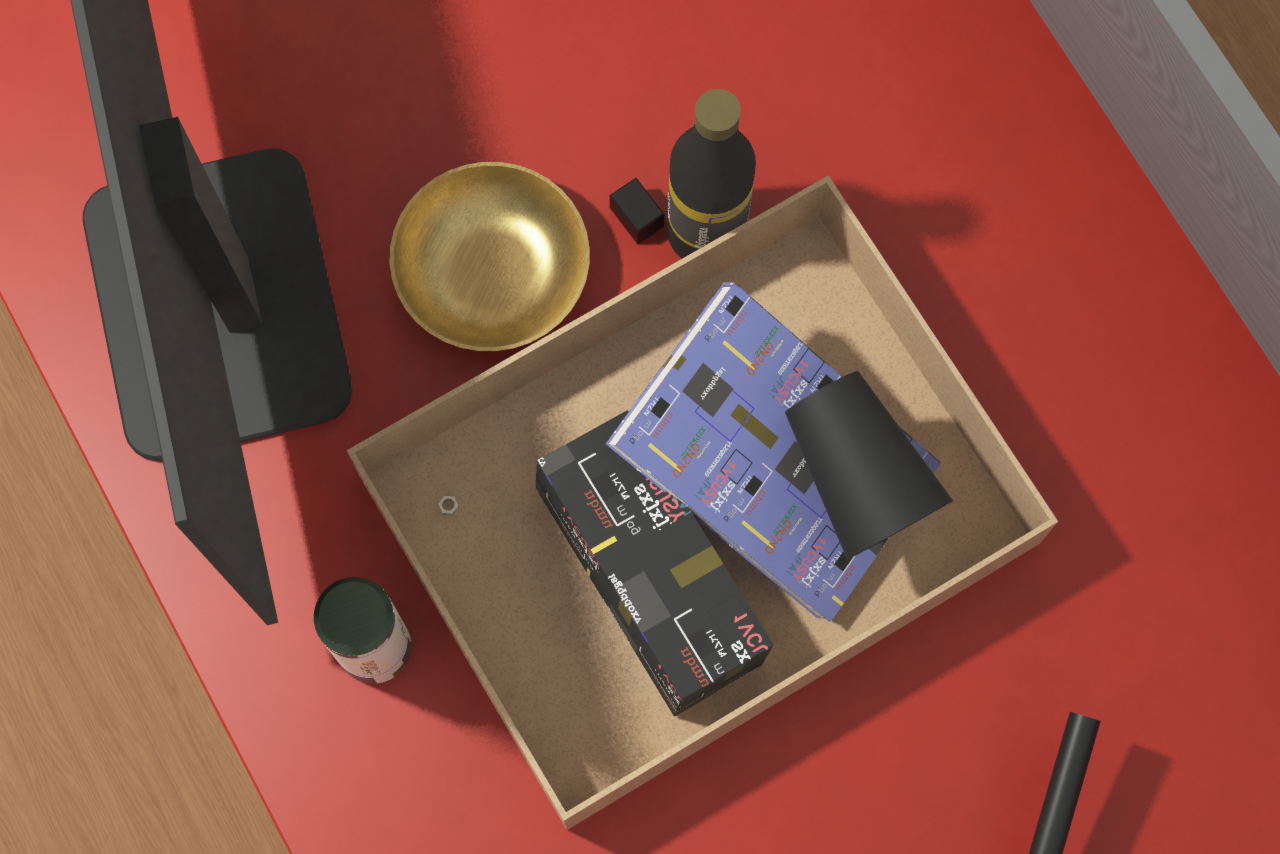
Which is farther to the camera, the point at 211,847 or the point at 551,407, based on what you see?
the point at 211,847

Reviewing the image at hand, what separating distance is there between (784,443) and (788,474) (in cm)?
2.2

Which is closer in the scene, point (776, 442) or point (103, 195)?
point (776, 442)

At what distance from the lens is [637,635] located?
61.96 inches

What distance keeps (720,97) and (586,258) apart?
218 millimetres

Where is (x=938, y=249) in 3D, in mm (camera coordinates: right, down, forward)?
(225, -134, 1708)

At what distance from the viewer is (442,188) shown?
1.689 metres

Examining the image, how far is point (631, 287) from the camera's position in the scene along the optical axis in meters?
1.699

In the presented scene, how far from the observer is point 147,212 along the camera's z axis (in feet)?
4.536

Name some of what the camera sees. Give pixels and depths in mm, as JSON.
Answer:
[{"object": "box", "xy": [652, 570], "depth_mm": 1567}, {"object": "book", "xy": [745, 447], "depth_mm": 1583}]

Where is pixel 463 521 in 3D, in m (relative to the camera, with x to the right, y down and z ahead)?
(-0.129, 0.069, 1.650)

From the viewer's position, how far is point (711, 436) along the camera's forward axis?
1.573 metres

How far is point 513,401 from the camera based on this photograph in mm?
1673

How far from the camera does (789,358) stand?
1.592m

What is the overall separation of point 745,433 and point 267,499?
35.8 cm

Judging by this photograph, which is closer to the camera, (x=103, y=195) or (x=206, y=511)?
(x=206, y=511)

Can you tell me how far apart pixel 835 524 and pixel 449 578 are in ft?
0.947

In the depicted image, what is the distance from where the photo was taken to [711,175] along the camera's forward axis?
154.7 cm
